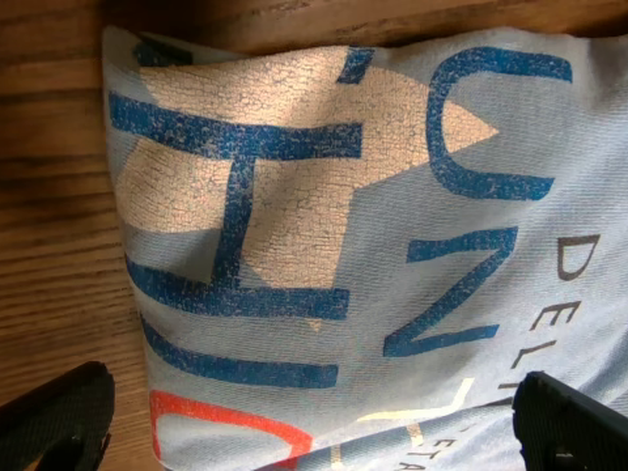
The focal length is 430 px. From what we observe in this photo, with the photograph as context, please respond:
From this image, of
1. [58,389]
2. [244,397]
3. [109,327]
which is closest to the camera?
[58,389]

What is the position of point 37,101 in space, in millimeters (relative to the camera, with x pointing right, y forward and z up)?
(-56, 86, 27)

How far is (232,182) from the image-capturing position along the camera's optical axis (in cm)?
8.0

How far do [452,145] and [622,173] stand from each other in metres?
0.05

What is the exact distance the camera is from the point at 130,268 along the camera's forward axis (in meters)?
0.09

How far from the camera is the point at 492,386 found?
0.398 ft

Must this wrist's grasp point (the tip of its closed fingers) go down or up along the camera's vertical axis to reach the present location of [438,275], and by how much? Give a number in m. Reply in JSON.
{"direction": "up", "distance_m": 0.025}

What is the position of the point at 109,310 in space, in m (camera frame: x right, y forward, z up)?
(-0.059, 0.123, -0.022)

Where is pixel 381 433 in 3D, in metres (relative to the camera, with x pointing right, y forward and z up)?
(0.021, 0.134, -0.063)

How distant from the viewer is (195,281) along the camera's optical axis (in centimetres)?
8.5

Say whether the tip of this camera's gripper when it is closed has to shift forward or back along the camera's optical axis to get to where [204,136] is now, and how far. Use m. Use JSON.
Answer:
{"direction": "back", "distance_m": 0.020}

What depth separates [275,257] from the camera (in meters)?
0.08

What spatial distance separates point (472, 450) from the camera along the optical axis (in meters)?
0.17

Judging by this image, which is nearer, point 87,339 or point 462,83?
point 462,83

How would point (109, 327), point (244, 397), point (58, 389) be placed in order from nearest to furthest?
1. point (58, 389)
2. point (244, 397)
3. point (109, 327)

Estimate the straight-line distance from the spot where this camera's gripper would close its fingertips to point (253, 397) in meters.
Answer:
0.02

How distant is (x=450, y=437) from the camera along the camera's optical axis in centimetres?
15.1

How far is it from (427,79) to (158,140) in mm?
51

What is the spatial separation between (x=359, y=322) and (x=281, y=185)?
0.03 m

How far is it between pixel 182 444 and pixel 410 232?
89 mm

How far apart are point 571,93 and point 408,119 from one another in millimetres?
35

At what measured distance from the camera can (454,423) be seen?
0.14 m

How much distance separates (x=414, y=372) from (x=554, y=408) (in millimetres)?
33

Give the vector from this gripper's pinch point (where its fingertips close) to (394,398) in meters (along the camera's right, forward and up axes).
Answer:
(0.021, 0.015, -0.008)

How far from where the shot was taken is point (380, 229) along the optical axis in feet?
0.27

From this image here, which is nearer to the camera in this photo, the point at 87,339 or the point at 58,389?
the point at 58,389
